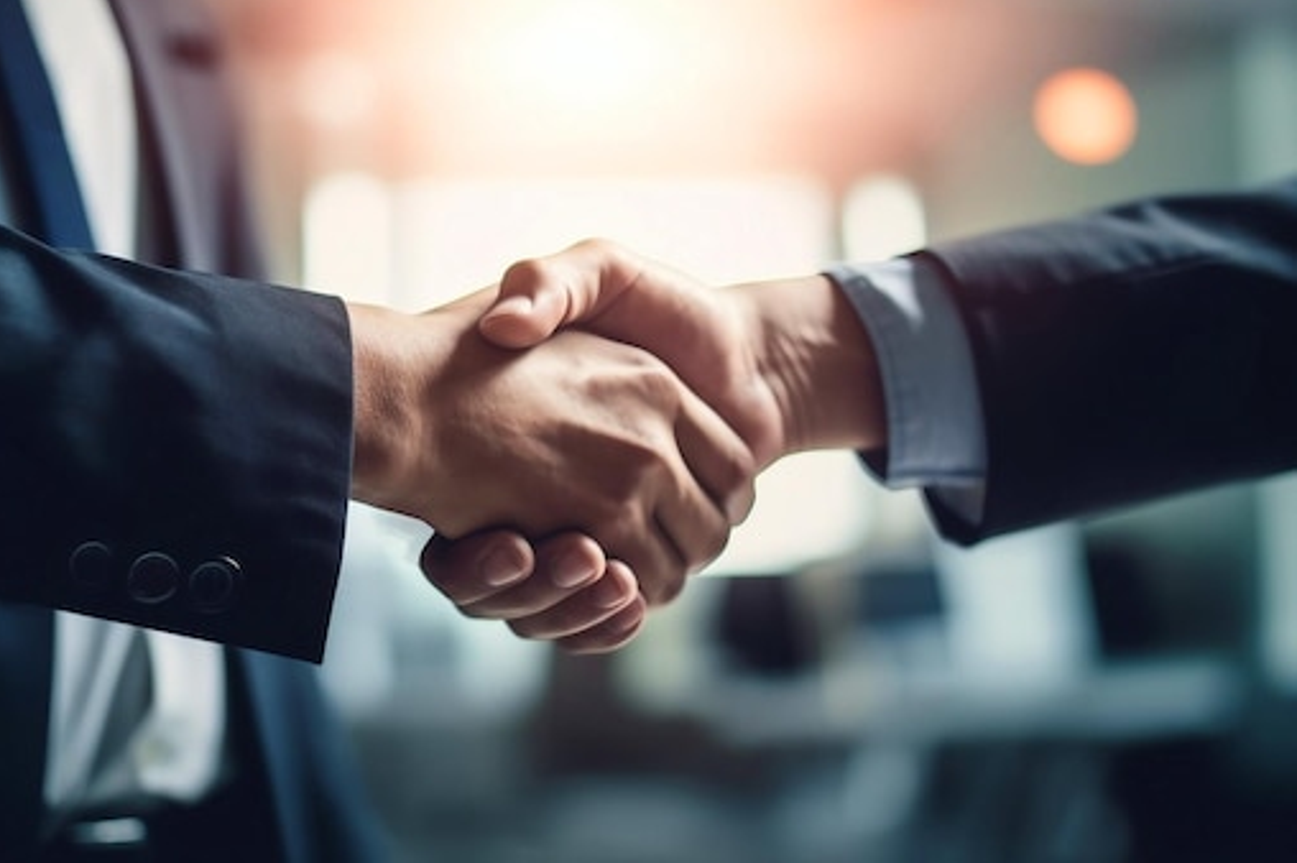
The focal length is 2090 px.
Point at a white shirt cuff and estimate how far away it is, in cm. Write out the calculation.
Pixel: (922, 376)
Opposite edges: (887, 261), (963, 509)
Size in pixels = sqrt((963 - 887)^2 + (509 - 261)^2) = 259 px
True size: about 8.7 cm
Depth = focal length * true size / size in pixels = 2090 * 8.7 / 259 = 70.2 cm
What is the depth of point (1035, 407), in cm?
68.3
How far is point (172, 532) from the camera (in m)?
0.55
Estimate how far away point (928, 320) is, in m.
0.70
